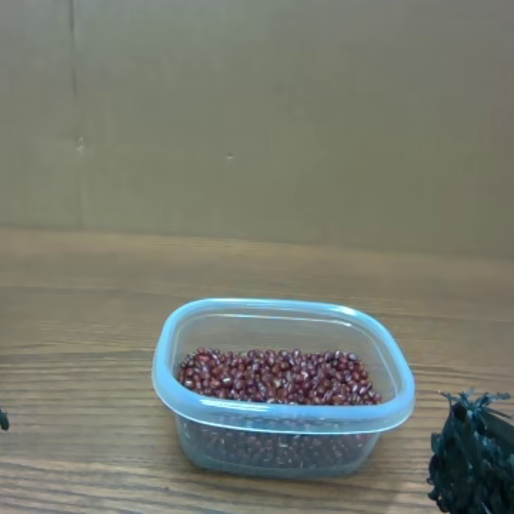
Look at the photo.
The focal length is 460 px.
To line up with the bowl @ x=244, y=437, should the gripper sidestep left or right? Right.
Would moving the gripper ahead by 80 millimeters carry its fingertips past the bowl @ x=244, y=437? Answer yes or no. No.
